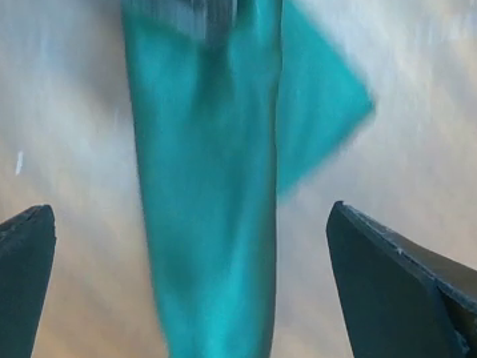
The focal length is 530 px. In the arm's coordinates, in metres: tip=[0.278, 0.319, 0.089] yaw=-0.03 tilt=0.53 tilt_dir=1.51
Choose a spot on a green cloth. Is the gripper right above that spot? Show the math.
Green cloth: pixel (208, 125)
Where the gripper would land: (187, 145)
Gap right in the picture ~ 0.008 m
Gap up in the picture ~ 0.008 m
Picture right, in the arm's axes = (cos(yaw), sin(yaw)) = (cos(-0.03), sin(-0.03)) = (1.000, -0.030)
Picture up, in the arm's axes = (-sin(yaw), cos(yaw)) = (0.030, 1.000)
Move = gap right * picture right + gap up * picture up = 0.008 * (1.000, -0.030) + 0.008 * (0.030, 1.000) = (0.008, 0.008) m
New position = tip + move = (0.278, 0.319) + (0.008, 0.008) = (0.286, 0.327) m
Distance to move = sqrt(0.008**2 + 0.008**2) = 0.011 m
Lined up (within 0.02 m)? 0.011 < 0.02, so yes
